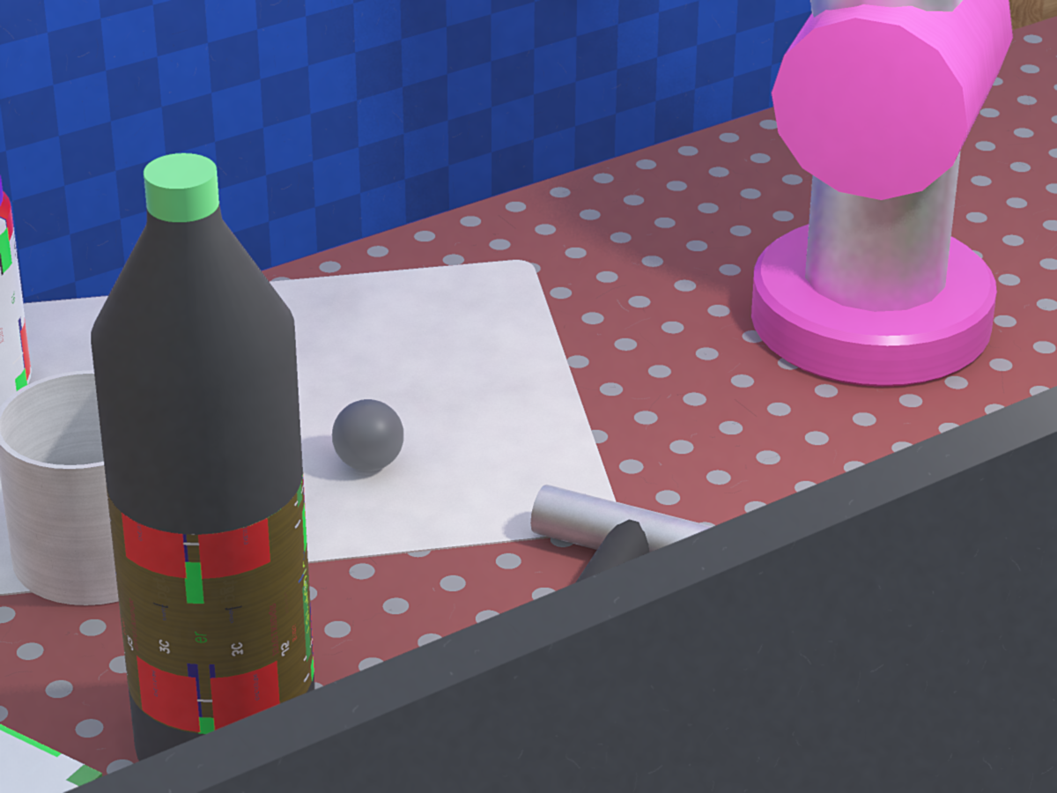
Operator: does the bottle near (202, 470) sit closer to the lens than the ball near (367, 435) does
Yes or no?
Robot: yes
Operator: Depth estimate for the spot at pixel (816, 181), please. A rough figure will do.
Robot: about 5 ft
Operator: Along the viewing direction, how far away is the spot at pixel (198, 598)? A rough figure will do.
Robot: about 4 ft
